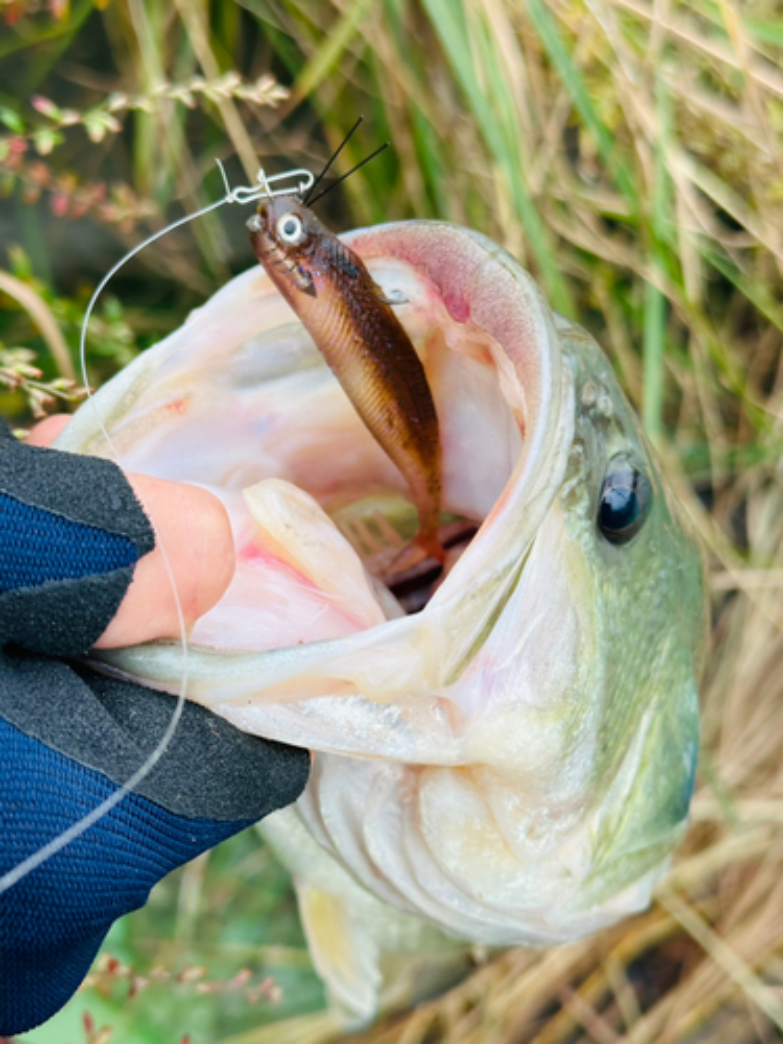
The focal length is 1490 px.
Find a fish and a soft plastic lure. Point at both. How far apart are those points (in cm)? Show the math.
Fish: pixel (491, 654), depth ≈ 19.9 cm
Soft plastic lure: pixel (358, 345), depth ≈ 19.9 cm
Difference in the image plane ≈ 4.5 cm
Depth difference = 19.9 - 19.9 = 0.0 cm
Distance = sqrt(difference in the image plane^2 + depth difference^2) = sqrt(4.5^2 + 0.0^2) = 4.5 cm
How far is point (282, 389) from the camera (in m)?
0.22
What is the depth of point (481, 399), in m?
0.22
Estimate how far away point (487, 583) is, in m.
0.19
